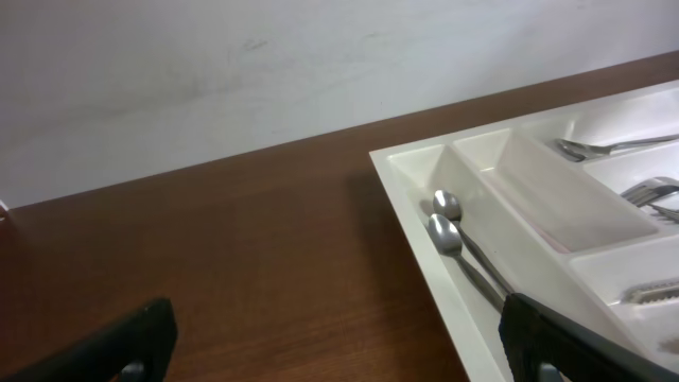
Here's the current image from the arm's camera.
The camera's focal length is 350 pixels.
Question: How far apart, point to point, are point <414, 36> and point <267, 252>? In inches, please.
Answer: It's about 16 in.

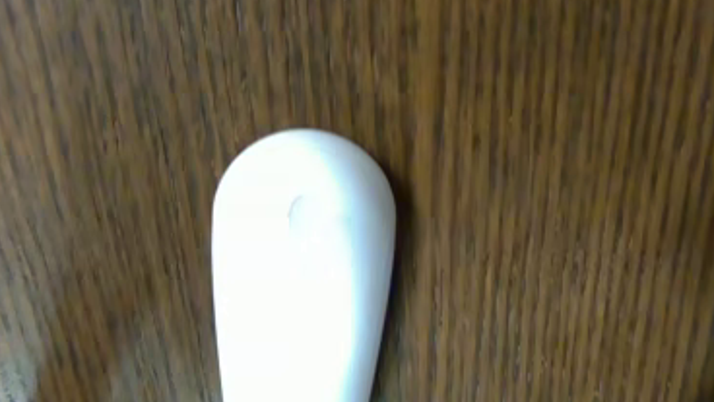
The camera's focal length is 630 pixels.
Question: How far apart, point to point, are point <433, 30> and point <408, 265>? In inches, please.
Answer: It's about 1 in.

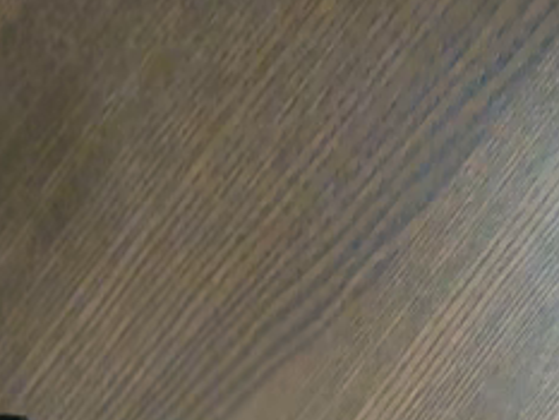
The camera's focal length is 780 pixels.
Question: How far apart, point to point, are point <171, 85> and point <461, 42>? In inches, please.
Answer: It's about 3 in.

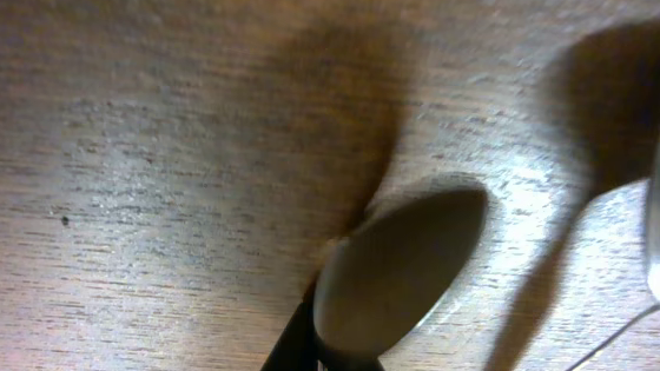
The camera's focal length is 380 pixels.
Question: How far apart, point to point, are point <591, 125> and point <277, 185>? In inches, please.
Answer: It's about 2 in.

